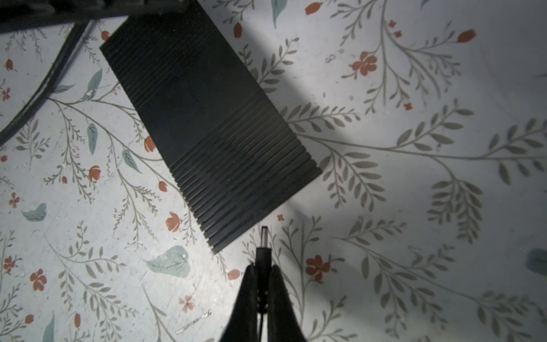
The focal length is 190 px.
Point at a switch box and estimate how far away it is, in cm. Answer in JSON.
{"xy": [207, 133], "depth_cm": 10.2}
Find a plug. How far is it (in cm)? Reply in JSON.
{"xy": [263, 236], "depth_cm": 9.7}
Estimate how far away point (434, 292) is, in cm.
9.7
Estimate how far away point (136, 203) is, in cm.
13.9
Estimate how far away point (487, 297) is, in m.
0.093
